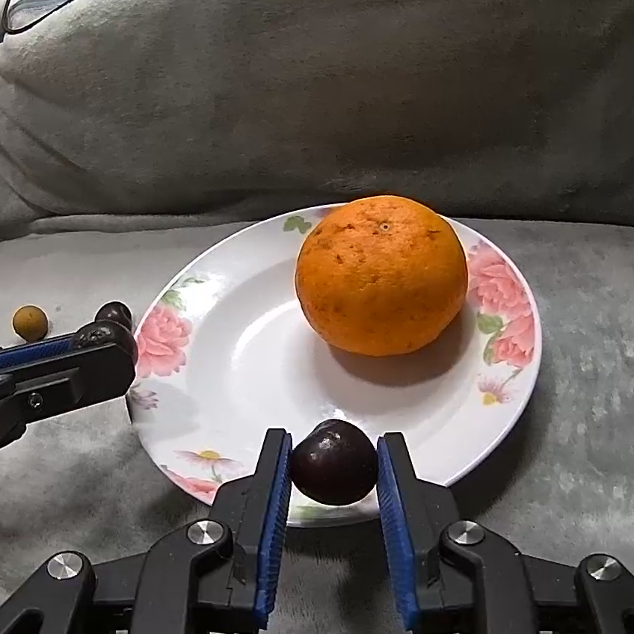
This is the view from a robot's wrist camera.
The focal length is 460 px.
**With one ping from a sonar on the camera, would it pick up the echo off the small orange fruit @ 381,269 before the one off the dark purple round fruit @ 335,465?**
No.

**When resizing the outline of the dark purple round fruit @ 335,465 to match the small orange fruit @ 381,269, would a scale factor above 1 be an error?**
No.

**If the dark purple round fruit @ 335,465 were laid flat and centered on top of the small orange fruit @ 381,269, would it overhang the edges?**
No.

